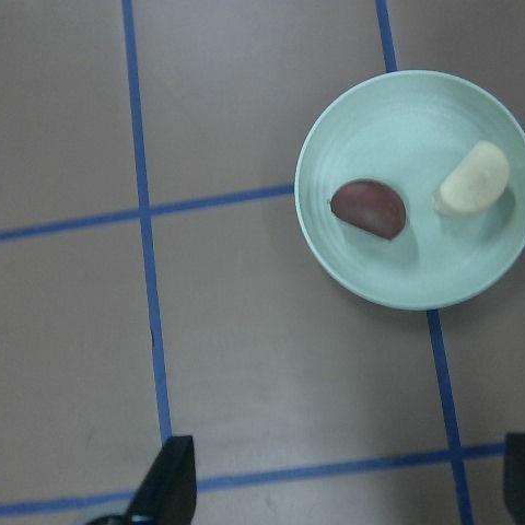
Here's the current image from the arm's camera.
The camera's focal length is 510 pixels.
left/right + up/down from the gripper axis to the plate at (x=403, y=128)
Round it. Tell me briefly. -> Go 7 centimetres to the right and 15 centimetres up.
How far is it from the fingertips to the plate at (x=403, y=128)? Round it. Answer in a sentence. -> Measured from the fingertips, the plate at (x=403, y=128) is 34 centimetres away.
